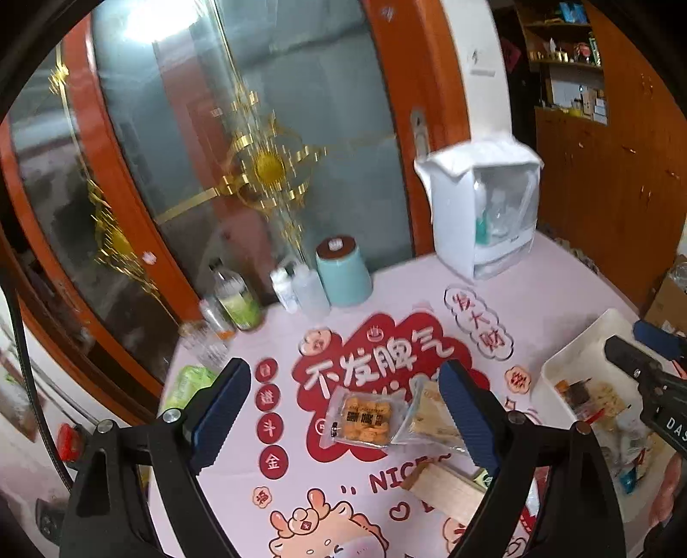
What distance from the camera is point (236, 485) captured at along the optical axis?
34.0cm

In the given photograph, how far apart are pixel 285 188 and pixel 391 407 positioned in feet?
1.606

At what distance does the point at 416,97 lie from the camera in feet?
1.515

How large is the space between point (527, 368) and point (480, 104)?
61.5 centimetres

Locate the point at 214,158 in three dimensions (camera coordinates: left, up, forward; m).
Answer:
(0.275, 0.288, 0.475)

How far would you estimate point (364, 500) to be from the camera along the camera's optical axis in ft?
0.971

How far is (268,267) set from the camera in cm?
67.0

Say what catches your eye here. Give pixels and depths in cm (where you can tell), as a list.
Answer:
- pink table [558, 275]: 51.0 cm
- white bin [571, 356]
- snack packs [365, 419]: 36.4 cm

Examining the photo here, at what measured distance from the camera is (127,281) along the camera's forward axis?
602 mm

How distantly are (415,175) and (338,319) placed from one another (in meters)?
0.393

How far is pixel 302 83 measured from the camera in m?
0.424

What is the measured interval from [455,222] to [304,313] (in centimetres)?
39.7

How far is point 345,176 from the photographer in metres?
0.574

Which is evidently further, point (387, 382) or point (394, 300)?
point (394, 300)

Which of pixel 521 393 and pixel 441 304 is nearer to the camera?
pixel 521 393

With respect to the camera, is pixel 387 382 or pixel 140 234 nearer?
pixel 387 382

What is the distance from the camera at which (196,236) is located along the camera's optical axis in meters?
0.568

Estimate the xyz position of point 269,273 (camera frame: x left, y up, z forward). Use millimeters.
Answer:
(190, 47, 679)
